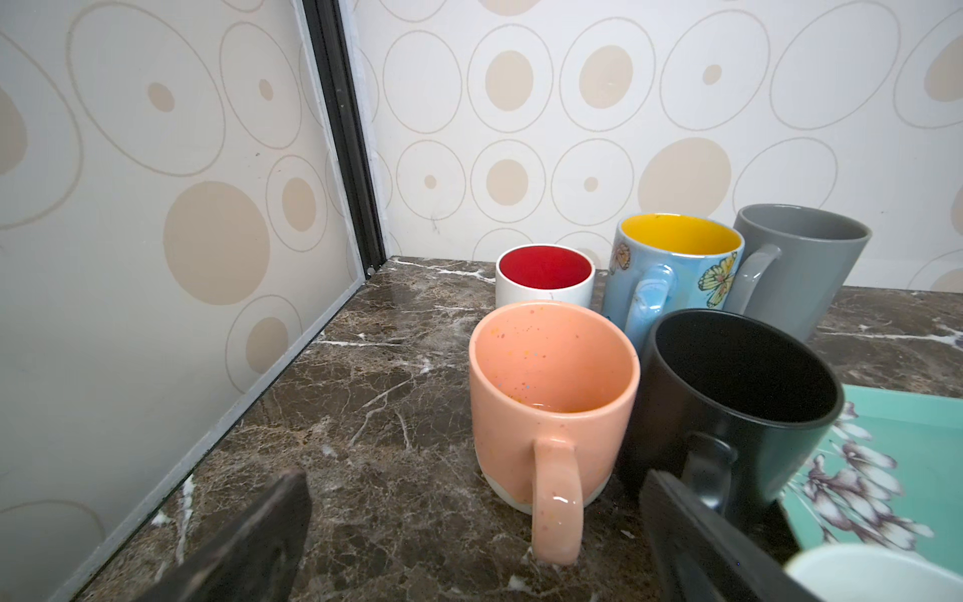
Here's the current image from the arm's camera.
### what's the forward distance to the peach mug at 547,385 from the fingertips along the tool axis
The gripper's remaining advance to be level with the peach mug at 547,385 is 12.8 centimetres.

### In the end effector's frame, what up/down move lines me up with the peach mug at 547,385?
For the arm to point straight at the peach mug at 547,385, its up/down shift in the gripper frame is 7.2 centimetres down.

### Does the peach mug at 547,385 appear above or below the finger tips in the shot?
The peach mug at 547,385 appears above the finger tips in the shot.

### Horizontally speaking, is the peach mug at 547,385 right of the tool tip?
Yes

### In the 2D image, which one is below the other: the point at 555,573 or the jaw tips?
In the 2D image, the point at 555,573 is below the jaw tips.

